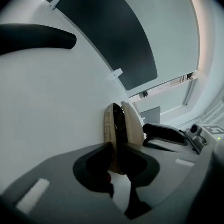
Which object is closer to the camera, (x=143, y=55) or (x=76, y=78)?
(x=76, y=78)

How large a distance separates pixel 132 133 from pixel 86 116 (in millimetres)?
88

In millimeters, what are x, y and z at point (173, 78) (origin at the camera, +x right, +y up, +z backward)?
(677, 371, -508)

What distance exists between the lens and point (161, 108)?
1.043m

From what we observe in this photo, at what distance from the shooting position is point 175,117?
1.008m

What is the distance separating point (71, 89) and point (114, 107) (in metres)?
0.089

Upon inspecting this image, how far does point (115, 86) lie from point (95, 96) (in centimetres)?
19.9

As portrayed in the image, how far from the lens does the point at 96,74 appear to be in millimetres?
196

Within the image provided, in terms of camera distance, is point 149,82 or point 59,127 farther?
point 149,82

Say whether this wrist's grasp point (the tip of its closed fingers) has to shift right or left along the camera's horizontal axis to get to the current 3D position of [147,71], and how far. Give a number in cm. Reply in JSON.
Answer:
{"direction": "right", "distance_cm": 19.9}

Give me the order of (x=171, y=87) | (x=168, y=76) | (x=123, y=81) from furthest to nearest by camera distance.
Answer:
(x=171, y=87) → (x=168, y=76) → (x=123, y=81)

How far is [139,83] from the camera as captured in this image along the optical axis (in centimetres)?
40.5

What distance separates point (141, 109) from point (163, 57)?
2.652ft

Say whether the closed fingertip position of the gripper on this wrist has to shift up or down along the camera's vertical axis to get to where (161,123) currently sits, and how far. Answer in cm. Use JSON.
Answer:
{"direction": "down", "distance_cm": 18.1}

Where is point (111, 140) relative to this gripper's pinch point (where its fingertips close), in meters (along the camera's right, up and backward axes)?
(-0.014, 0.001, -0.006)

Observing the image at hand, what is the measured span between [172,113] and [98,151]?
161.7cm

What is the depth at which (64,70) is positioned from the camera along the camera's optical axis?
0.097 metres

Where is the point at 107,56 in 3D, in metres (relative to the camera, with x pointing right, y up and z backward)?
(-0.025, 0.288, -0.281)

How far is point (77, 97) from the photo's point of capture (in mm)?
111

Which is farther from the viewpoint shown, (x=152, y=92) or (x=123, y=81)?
(x=152, y=92)

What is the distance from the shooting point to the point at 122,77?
378 mm

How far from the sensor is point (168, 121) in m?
1.102

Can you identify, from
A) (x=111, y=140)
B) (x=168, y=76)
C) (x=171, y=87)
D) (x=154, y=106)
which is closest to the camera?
(x=111, y=140)

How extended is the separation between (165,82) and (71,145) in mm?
888

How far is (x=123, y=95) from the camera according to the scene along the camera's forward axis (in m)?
0.418

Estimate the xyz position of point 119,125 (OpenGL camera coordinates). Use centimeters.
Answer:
(1.5, -2.8, -13.1)

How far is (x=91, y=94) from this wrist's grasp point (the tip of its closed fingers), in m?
0.118
